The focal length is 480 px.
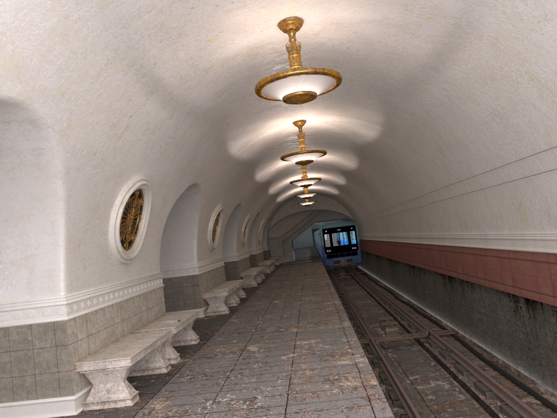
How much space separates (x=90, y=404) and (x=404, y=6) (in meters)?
5.30

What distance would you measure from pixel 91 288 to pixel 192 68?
2.88m

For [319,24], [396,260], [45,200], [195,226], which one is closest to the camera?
[45,200]

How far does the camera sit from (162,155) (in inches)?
281

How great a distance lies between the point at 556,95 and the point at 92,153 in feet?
15.7

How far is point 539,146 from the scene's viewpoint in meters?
5.55

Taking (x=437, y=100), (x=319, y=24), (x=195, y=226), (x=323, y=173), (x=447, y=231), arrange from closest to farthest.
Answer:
(x=319, y=24) < (x=437, y=100) < (x=447, y=231) < (x=195, y=226) < (x=323, y=173)

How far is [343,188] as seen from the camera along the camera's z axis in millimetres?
21938

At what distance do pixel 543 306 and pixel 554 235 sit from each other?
1.31m

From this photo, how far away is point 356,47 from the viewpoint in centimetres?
631

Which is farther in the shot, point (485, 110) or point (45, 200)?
point (485, 110)

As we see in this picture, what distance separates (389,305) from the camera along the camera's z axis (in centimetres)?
1577

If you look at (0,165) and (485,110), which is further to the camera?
(485,110)

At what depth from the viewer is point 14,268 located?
16.8ft

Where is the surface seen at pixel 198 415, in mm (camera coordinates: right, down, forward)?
(-748, 1933, 4528)

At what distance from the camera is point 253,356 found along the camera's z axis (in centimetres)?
657

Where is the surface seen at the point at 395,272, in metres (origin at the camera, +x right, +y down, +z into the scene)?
(4.45, 2.44, 18.39)

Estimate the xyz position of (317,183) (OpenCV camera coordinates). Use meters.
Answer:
(1.88, -1.21, 23.05)

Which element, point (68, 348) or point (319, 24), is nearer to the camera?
point (68, 348)

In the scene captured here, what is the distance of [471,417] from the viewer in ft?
21.4

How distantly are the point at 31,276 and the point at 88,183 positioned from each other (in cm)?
114

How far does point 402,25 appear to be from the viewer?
541 centimetres

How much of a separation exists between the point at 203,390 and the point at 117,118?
3126 mm
